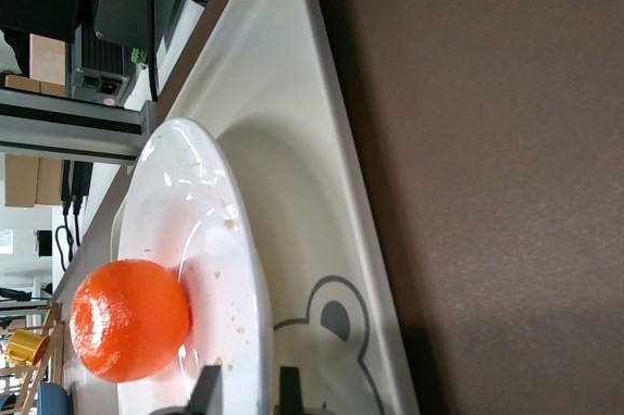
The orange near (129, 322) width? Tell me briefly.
Roughly 7.1 cm.
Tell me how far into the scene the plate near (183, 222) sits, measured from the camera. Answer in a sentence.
The plate near (183, 222) sits about 25.9 cm away.
